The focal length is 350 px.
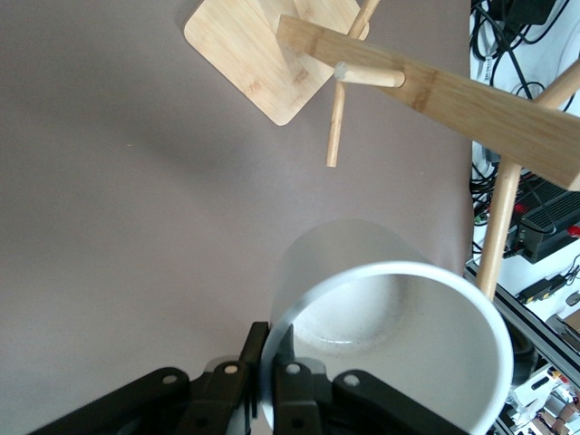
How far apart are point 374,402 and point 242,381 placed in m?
0.041

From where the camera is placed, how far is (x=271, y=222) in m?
0.550

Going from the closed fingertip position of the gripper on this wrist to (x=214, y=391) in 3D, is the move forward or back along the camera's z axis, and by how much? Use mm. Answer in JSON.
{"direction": "back", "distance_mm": 63}

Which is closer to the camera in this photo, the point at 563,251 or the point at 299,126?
the point at 299,126

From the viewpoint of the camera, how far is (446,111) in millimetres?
184

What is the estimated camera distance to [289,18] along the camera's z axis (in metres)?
0.354

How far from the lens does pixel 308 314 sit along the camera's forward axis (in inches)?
8.53

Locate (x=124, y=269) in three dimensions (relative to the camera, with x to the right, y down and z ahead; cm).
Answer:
(-23.7, 6.8, 49.2)

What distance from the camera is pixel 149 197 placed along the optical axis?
443 millimetres

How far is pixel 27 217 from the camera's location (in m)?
0.397

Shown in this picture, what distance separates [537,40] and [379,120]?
0.912ft

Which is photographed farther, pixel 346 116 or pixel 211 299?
pixel 211 299

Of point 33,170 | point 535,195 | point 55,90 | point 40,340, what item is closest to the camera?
point 55,90

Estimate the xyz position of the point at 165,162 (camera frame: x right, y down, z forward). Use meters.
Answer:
(-0.155, -0.071, 0.425)

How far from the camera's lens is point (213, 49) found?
36.6cm

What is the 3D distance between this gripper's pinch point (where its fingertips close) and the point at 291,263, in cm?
4.4

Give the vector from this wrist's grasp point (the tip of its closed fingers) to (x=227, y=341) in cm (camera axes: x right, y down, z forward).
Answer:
(-11.7, 17.2, 52.1)

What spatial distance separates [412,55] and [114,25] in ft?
1.204

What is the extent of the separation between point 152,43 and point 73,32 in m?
0.067

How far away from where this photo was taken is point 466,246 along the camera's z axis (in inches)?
32.99

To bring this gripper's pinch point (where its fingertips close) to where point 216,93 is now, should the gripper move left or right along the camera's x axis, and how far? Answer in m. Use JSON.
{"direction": "left", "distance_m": 0.078}

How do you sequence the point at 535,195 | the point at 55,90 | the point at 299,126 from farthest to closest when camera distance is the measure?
the point at 535,195 → the point at 299,126 → the point at 55,90

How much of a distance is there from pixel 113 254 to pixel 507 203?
460 millimetres

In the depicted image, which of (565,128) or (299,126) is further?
(299,126)

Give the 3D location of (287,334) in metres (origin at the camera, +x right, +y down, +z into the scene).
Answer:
(-0.002, 0.046, 0.142)

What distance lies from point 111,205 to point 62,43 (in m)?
0.180

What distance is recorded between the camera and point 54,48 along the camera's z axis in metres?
0.320
